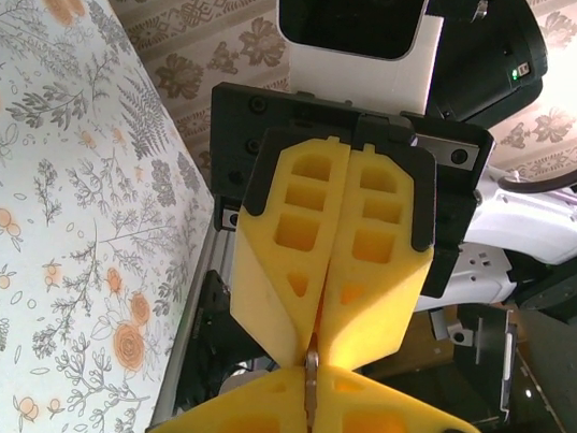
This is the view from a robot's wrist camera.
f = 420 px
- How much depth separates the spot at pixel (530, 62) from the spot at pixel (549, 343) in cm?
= 397
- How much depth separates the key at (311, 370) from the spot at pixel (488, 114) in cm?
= 14
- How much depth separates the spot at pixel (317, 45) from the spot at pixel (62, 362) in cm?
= 14
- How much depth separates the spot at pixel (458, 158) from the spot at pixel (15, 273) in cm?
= 11
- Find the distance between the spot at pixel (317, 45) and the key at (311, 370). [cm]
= 10
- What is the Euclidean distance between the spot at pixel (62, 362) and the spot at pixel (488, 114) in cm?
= 30
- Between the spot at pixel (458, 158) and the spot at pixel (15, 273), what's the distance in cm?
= 26
